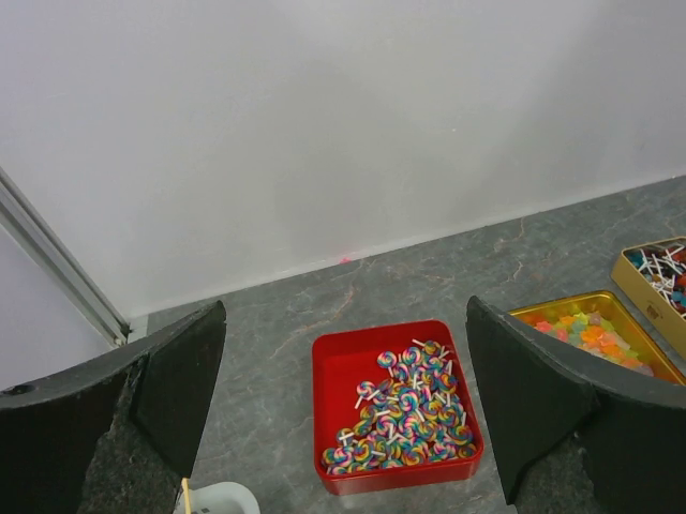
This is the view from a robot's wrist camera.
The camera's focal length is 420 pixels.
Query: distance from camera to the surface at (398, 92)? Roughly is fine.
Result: 58 cm.
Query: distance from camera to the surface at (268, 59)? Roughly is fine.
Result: 51 cm.
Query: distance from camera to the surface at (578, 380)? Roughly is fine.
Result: 8 cm.
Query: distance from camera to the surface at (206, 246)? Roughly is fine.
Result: 66 cm.
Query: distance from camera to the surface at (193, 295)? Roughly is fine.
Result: 72 cm.
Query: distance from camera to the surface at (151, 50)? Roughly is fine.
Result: 47 cm.
